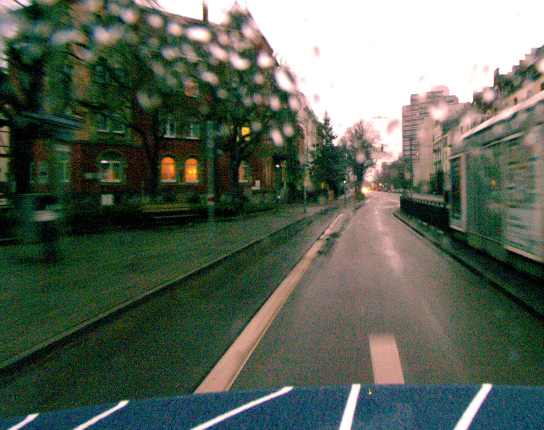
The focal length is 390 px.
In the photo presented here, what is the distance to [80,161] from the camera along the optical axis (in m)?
33.2

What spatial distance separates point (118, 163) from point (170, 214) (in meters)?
20.6

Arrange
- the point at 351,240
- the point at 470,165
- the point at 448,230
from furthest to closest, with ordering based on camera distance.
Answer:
the point at 351,240, the point at 448,230, the point at 470,165

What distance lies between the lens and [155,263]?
30.1 feet

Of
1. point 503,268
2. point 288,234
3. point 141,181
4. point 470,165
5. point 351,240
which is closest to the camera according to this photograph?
point 503,268

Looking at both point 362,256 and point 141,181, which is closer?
point 362,256

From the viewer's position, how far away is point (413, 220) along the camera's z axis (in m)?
16.8

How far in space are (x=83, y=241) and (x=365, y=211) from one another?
59.7ft

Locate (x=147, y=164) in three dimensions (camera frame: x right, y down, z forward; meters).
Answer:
(-10.02, -4.36, 36.03)

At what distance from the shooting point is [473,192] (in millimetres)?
7680

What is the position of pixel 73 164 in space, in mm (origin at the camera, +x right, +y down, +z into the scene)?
(-14547, -3993, 33612)

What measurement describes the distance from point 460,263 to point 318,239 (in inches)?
249

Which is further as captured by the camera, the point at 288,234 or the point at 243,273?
the point at 288,234

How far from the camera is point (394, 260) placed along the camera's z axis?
8.46 metres

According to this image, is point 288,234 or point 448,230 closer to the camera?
point 448,230

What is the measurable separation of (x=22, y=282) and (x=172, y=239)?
18.0 feet

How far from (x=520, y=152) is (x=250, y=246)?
26.1 ft

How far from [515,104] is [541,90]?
754cm

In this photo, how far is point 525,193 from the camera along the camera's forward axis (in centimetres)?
494

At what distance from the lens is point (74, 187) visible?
33.7 m

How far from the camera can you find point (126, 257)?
998 cm

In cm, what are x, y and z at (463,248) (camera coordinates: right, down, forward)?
(470, 85, 877)

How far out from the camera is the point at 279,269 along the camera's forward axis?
8418mm
